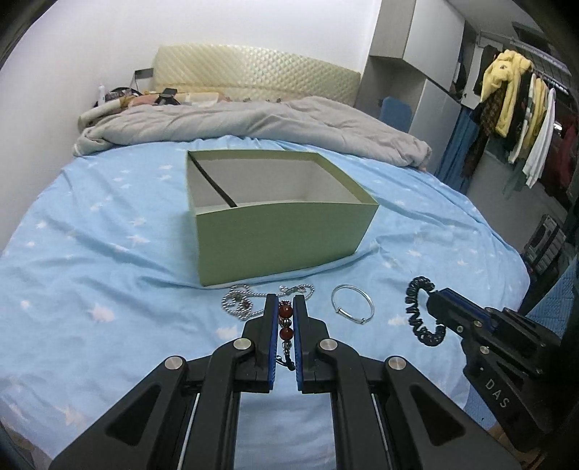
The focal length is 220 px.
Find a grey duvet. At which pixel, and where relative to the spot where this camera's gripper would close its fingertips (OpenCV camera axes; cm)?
(252, 127), offset (-11.4, -44.5, 58.2)

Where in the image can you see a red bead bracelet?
[284, 322]

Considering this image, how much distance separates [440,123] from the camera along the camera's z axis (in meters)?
1.580

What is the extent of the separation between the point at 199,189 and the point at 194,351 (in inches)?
10.23

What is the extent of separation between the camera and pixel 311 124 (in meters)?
0.762

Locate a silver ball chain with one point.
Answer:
(242, 301)

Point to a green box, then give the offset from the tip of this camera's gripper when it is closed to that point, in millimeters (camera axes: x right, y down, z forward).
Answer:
(282, 238), offset (-2, -39, 129)

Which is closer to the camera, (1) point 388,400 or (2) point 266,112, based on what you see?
(1) point 388,400

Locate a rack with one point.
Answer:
(556, 82)

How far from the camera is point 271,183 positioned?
1.334 ft

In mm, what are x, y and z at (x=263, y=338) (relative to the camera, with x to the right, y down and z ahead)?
(-8, 37, 81)

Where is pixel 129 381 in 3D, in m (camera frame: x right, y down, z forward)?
(-0.151, 0.135, 0.144)

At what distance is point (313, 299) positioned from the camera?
0.910 feet

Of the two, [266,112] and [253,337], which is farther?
[266,112]

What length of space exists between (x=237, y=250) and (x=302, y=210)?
8.4 centimetres

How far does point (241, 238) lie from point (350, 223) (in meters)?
0.147

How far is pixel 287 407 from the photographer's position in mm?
167

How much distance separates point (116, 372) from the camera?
0.145 m

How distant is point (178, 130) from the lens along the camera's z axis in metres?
0.606

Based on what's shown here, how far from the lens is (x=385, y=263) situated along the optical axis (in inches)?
14.04

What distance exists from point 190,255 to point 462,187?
8.414 feet

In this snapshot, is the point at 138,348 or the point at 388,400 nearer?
the point at 388,400

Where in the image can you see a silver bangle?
[352,304]
